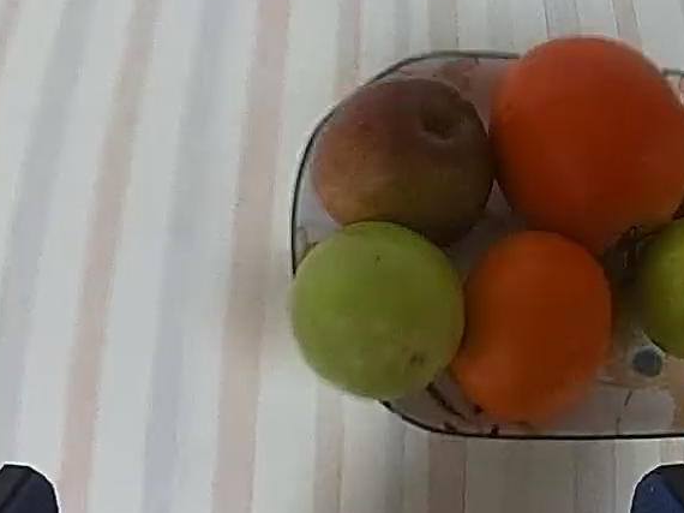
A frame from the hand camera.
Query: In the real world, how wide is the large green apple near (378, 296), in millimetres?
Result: 53 mm
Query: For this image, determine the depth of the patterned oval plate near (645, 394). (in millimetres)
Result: 265 mm
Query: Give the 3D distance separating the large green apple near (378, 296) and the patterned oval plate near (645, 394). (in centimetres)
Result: 12.8 cm
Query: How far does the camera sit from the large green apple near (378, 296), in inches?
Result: 8.3 in
